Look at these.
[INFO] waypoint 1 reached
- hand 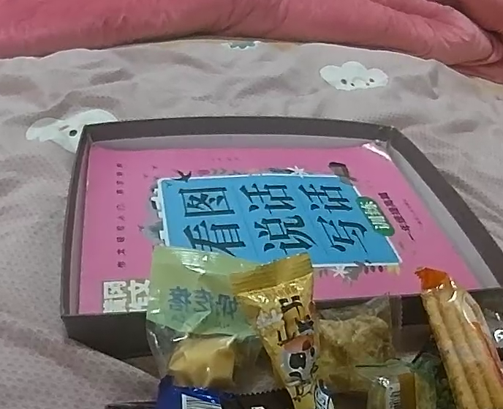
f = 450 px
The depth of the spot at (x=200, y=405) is 17.0 centimetres.
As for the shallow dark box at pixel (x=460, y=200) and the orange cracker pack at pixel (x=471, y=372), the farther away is the shallow dark box.
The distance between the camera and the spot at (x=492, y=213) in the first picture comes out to 39.4 centimetres.
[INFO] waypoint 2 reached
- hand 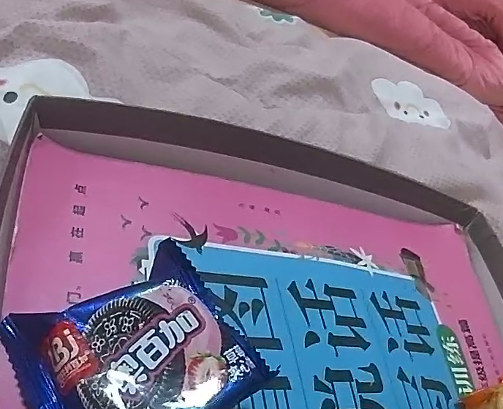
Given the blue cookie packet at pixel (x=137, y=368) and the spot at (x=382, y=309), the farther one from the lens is the spot at (x=382, y=309).
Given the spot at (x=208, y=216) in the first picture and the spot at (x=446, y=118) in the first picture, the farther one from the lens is the spot at (x=446, y=118) in the first picture.
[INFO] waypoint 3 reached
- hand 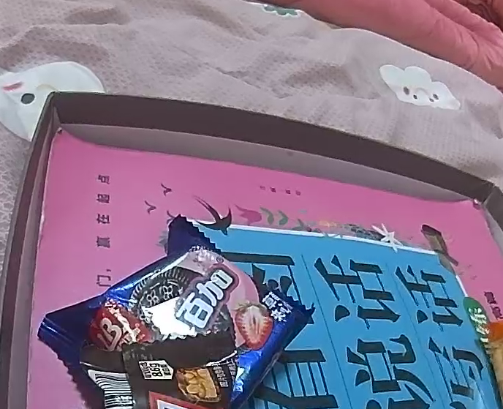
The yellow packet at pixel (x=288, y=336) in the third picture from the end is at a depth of 18.5 centimetres.
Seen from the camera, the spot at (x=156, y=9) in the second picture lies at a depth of 37.1 centimetres.
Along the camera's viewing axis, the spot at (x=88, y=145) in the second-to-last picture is 20.9 centimetres out.
